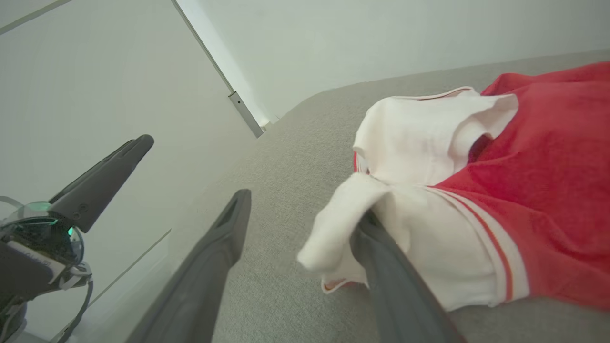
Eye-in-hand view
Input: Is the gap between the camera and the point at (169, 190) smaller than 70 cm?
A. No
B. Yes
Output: A
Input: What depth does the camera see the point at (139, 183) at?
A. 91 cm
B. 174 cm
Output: A
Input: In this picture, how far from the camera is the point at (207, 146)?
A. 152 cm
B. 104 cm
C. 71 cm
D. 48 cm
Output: B
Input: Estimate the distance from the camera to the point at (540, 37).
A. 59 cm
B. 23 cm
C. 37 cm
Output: C
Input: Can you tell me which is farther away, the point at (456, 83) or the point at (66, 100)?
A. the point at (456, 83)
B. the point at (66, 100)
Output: B
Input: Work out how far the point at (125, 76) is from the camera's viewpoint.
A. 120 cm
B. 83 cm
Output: B
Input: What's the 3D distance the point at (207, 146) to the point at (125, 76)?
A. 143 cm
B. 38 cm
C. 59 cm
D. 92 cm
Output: B
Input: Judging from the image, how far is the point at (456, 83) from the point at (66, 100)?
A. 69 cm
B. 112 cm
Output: B
